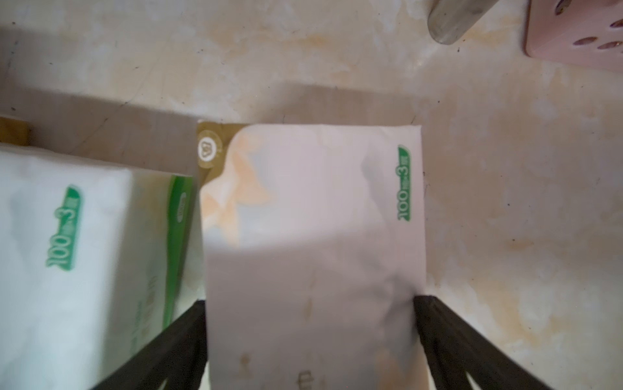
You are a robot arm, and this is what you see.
Operator: What's the depth to pixel [143, 74] (millimeters)? Return JSON.
Robot: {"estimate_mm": 130}
Operator: I'd like the distance from the camera to pixel [433, 283]. Measure in millimeters. Return JSON.
Robot: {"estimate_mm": 143}
Operator: How far off is pixel [433, 283] from pixel [122, 136] (millimeters)? Return JSON.
Robot: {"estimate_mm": 211}
Operator: How far back from the lens is pixel [514, 134] (millimeters)? Return JSON.
Robot: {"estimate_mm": 144}
Operator: How far is pixel [390, 33] from me, looking through this camera (millimeters)? Return JSON.
Robot: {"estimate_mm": 138}
Operator: the depth at pixel [122, 136] (millimeters)? Return JSON.
Robot: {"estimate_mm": 129}
Operator: What distance is pixel [136, 27] from the camera at (millimeters)? Return JSON.
Robot: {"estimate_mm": 129}
Operator: what depth is pixel [102, 259] at
Measure in millimeters. Return JSON.
Robot: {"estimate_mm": 80}
